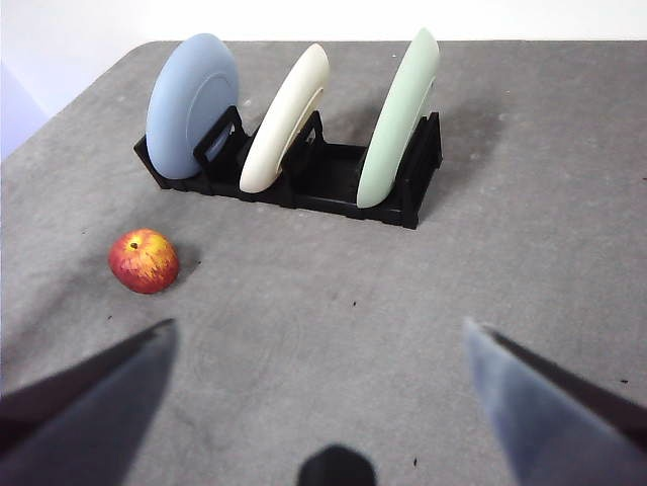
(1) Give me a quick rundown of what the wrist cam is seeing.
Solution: A grey surface with a black rack holding three plates: blue, cream and pale green. A red and yellow fruit sits in front of the rack on the left. The blurry gripper fingers show at the lower left and right.
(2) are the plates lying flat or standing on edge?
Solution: They're standing on edge, leaning a bit.
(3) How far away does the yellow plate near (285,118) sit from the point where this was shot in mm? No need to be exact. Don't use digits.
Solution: four hundred seventy-six millimetres
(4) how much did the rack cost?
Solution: Can't tell the price from a photo.
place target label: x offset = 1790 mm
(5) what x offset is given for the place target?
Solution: 1790 mm
